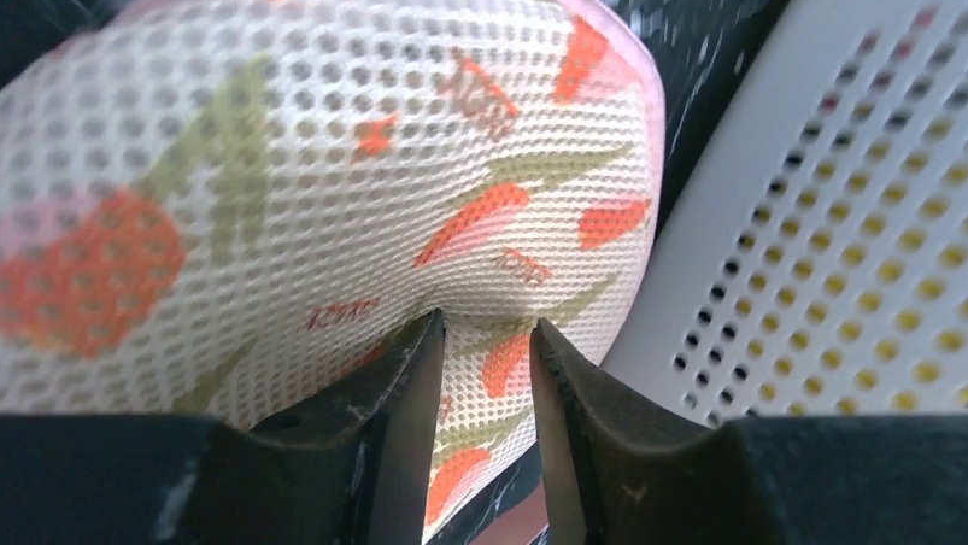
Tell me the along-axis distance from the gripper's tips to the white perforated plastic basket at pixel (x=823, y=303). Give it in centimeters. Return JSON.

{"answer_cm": 1.4}

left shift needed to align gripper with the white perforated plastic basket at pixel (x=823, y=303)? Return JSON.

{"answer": false}

